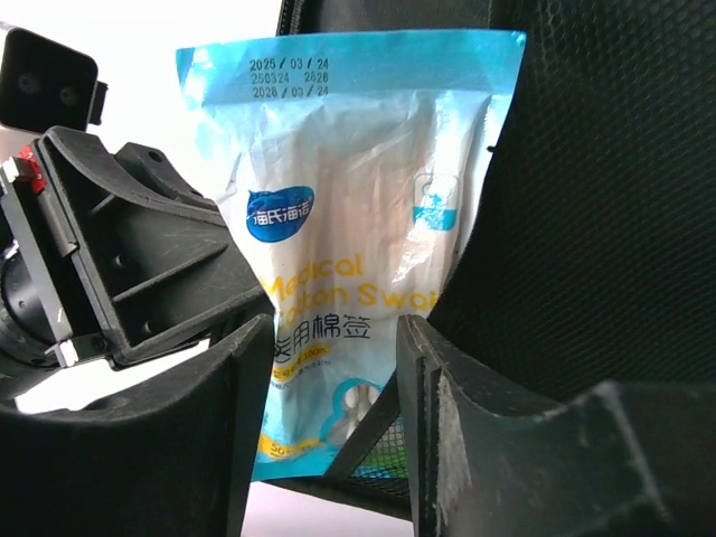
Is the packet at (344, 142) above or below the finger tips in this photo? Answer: The packet at (344, 142) appears above the finger tips in the photo.
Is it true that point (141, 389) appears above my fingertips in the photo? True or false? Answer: False.
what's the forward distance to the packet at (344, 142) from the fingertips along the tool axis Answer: About 0.031 m along the axis.
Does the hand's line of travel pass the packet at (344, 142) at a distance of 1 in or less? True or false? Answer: false
